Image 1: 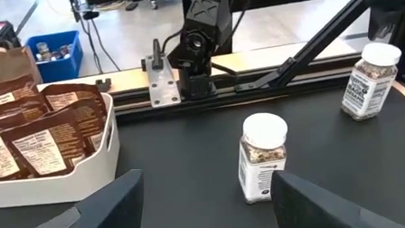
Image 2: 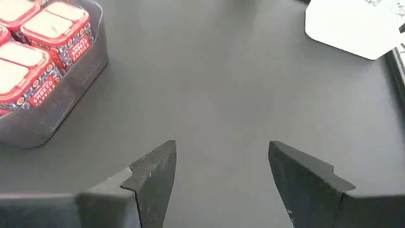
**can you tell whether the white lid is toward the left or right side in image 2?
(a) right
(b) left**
(b) left

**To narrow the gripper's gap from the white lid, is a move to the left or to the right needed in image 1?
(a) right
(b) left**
(a) right

